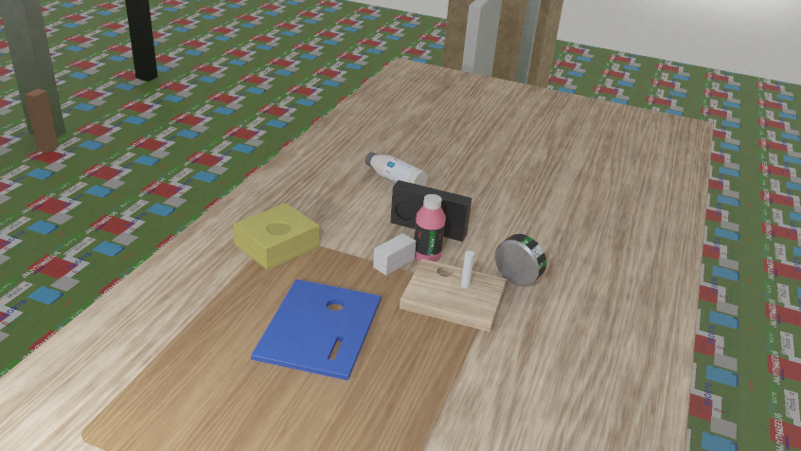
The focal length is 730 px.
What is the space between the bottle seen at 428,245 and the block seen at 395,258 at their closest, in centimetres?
0.6
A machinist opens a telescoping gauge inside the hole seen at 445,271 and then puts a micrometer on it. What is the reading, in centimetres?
2.8
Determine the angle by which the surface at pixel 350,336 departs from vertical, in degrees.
90
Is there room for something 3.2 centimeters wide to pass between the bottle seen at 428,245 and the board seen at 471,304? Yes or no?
no
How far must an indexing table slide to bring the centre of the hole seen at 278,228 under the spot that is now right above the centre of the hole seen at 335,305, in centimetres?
19.1
